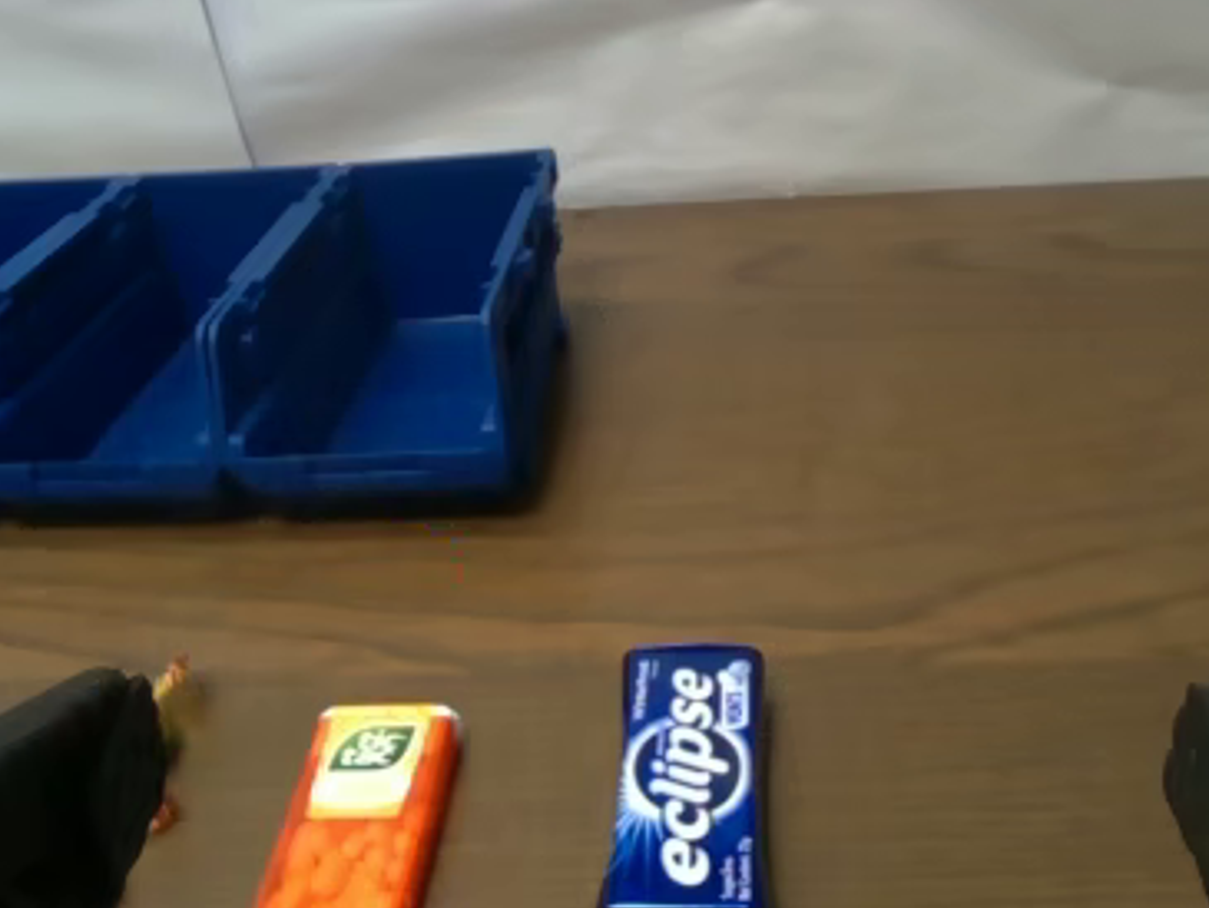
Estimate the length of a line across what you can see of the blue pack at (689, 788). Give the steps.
True size ≈ 3.3 cm
Opposite edges: (621, 790), (764, 787)
Size in the image = sqrt((764 - 621)^2 + (790 - 787)^2) = 143 px
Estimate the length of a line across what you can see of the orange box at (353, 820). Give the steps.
True size ≈ 3.9 cm
Opposite edges: (290, 805), (435, 841)
Size in the image = sqrt((435 - 290)^2 + (841 - 805)^2) = 149 px
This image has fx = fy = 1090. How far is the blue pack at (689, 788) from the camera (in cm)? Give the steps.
Depth = focal length * true size / size in the image = 1090 * 3.3 / 143 = 25.2 cm
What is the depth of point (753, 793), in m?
0.253
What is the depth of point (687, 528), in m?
0.381
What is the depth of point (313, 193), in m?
0.450
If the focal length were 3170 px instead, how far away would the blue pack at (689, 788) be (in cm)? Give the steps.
Depth = focal length * true size / size in the image = 3170 * 3.3 / 143 = 73.2 cm
